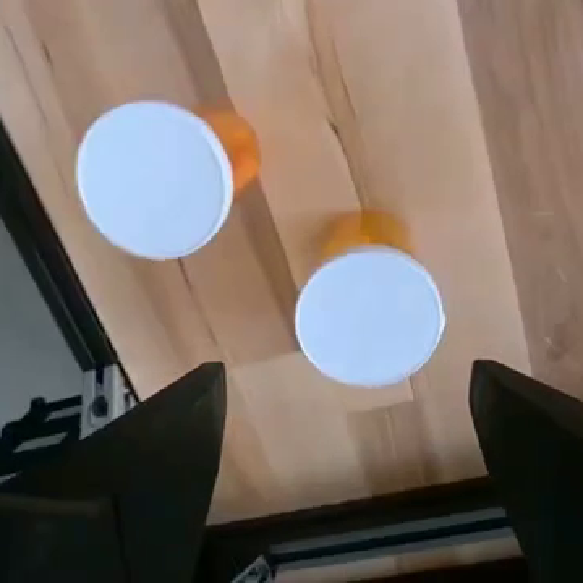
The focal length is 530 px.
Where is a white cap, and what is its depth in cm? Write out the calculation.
Pixel: (153, 169)
Endpoints: (154, 102), (154, 258)
Size in the image = 258 - 102 = 156 px
Actual size ≈ 4.6 cm
Depth = focal length * actual size / size in the image = 530 * 4.6 / 156 = 15.6 cm
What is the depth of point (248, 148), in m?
0.198
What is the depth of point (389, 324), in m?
0.164
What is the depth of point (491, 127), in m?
0.201
